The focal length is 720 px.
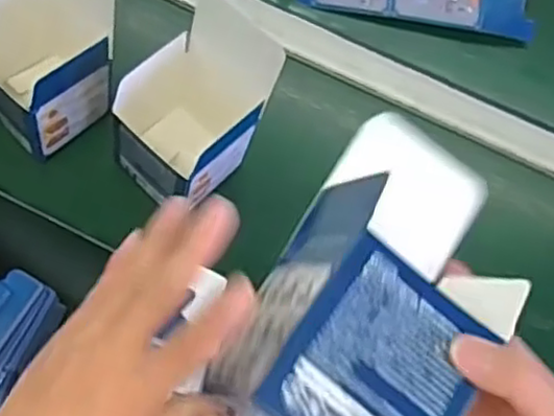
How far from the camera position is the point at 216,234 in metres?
0.32

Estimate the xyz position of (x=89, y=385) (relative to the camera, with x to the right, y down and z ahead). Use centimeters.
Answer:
(-8.0, 7.4, 30.2)

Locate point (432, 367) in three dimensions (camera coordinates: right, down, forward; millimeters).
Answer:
(65, 67, 327)

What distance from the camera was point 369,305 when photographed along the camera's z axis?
323 millimetres

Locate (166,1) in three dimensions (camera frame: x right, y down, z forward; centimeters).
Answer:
(-11.1, -20.4, 68.1)

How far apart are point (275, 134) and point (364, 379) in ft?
1.18

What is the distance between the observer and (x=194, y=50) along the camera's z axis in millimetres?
552

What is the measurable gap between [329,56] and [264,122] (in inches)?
4.12

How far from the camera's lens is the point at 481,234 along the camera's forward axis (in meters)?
0.74

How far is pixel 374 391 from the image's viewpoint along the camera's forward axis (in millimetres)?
316

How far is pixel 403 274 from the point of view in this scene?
331 mm

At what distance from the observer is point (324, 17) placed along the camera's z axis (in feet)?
2.29

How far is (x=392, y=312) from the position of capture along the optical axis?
32.6cm

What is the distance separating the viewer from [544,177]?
0.72 metres
